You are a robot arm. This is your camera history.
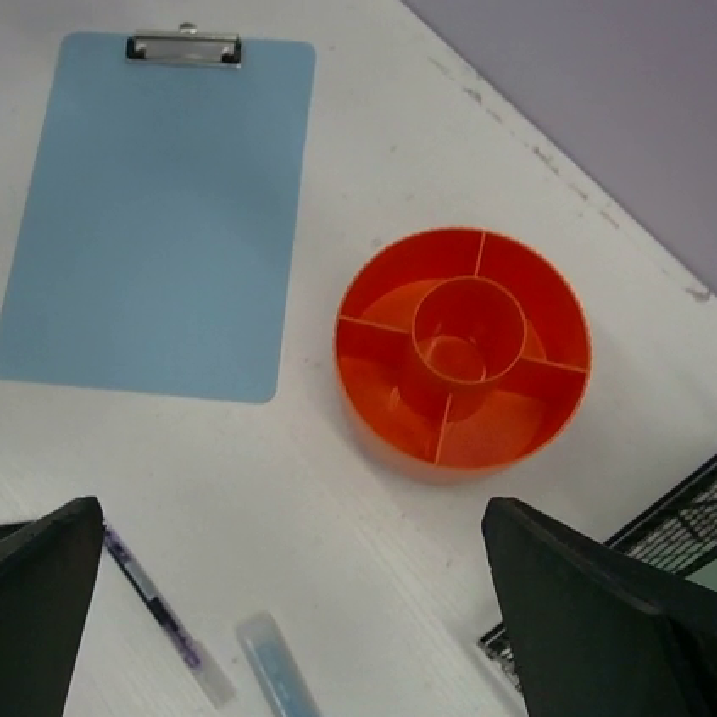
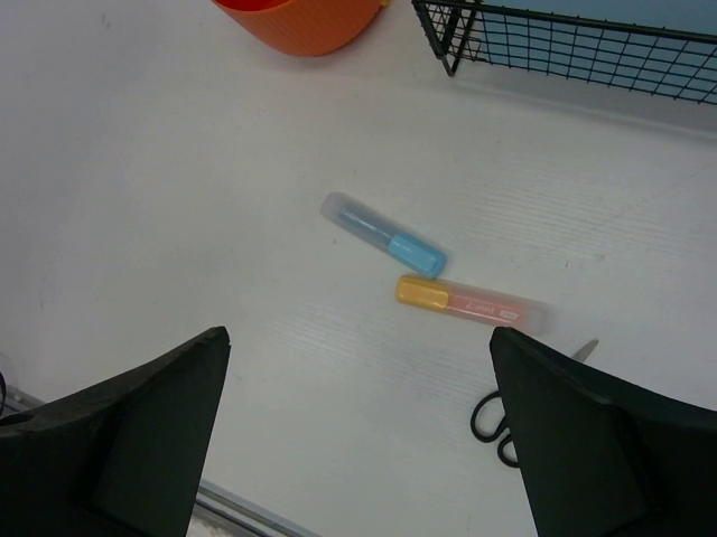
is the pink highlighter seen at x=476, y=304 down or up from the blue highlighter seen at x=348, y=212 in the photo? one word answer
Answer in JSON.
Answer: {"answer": "down"}
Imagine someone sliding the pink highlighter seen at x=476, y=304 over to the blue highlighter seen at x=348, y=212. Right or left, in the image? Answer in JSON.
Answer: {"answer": "left"}
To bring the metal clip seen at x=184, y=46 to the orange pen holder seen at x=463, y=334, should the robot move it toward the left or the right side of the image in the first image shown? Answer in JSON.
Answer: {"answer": "right"}
